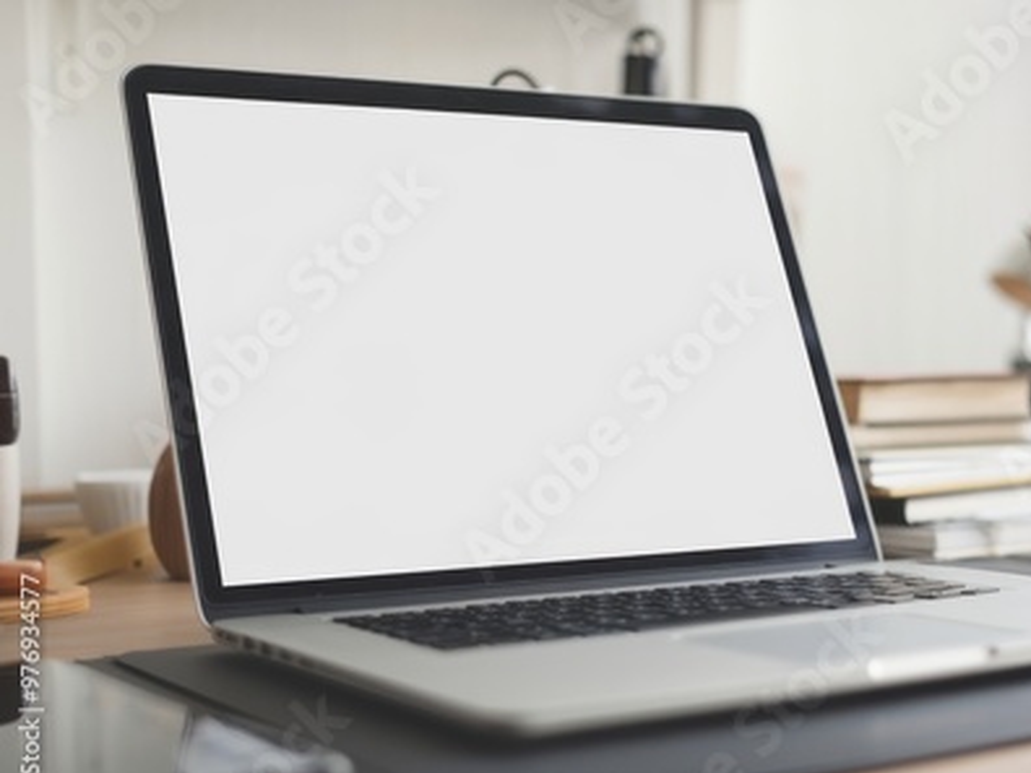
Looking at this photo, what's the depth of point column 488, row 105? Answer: About 116.6 centimeters.
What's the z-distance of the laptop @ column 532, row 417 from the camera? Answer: About 112.9 centimeters.
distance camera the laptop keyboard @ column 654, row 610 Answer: About 104.0 centimeters.
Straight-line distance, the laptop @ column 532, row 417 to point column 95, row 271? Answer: About 50.5 centimeters.
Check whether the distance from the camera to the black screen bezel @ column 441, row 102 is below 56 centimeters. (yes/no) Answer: No.
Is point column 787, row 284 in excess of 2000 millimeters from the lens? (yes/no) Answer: No.
